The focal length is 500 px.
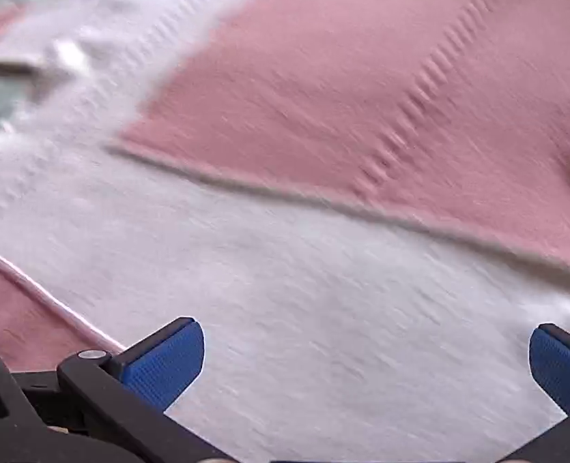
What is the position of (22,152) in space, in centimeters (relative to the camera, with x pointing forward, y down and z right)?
(33.2, -5.4, -19.4)

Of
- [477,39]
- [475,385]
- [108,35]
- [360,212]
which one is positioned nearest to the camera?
[475,385]

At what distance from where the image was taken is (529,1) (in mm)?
273

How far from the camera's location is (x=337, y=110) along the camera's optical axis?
0.850 feet

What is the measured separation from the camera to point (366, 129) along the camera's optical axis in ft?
0.803

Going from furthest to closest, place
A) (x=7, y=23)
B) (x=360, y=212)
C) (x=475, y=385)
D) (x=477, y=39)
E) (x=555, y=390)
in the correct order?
1. (x=7, y=23)
2. (x=477, y=39)
3. (x=360, y=212)
4. (x=475, y=385)
5. (x=555, y=390)

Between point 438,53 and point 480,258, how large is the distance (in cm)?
13.4

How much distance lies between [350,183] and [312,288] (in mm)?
54

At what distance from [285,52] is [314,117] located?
6.8 centimetres

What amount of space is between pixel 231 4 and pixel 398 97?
0.185 m

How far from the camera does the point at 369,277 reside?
200 mm

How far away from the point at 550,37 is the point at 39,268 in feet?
1.036

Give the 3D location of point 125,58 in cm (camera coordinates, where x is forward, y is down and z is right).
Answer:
(36.3, -13.0, -12.7)

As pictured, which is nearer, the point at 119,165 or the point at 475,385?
the point at 475,385

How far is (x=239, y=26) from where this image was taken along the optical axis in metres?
0.339

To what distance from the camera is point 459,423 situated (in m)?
0.157

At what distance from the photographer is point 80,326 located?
0.750ft

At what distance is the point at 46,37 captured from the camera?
44.6 cm

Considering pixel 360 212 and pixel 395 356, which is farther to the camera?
pixel 360 212

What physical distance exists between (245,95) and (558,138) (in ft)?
0.568

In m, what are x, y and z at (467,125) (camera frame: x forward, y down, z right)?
(0.228, -0.051, 0.086)

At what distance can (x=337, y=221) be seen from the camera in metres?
0.220

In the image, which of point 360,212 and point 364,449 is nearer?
point 364,449
